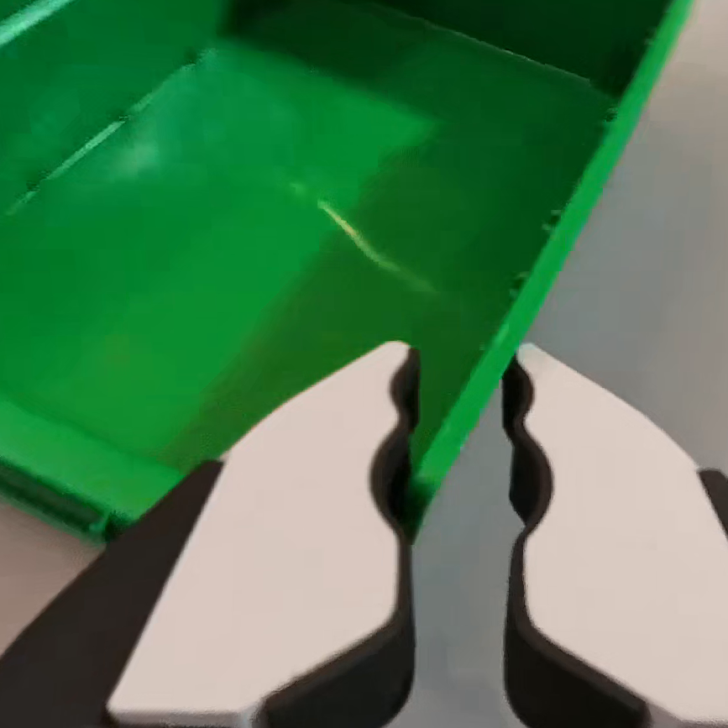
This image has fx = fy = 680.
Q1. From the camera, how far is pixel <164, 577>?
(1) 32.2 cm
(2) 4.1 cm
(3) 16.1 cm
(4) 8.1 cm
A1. 4

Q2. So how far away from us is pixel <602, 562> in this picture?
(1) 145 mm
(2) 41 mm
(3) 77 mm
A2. 3

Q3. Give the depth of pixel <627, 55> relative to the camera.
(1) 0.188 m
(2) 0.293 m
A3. 2

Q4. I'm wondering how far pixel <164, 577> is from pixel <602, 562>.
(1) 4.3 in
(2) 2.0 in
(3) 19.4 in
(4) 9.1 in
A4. 2

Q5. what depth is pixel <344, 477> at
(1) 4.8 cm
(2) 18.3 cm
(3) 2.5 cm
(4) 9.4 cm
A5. 4

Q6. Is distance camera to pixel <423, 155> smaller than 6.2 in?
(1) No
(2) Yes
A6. 1

